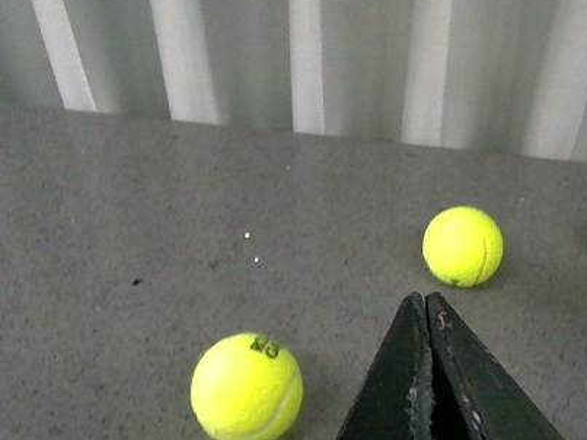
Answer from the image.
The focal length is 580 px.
How far from the camera would you say the spot at pixel (408, 401) is?
7.2 centimetres
I want to know how far the spot at pixel (449, 295) is from the camera.
48.2 centimetres
distance from the spot at pixel (361, 165) to the spot at pixel (172, 292)?
26.9 centimetres
